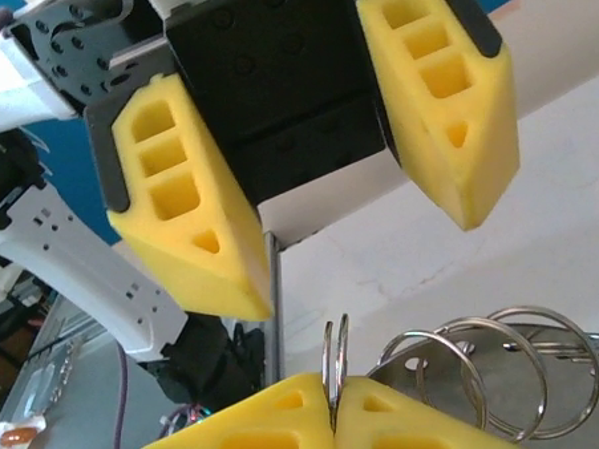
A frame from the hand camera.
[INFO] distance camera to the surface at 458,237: 611 mm
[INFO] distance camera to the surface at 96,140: 130 mm
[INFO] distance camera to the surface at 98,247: 492 mm
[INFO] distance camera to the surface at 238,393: 582 mm
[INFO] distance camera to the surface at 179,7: 149 mm
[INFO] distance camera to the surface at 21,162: 439 mm
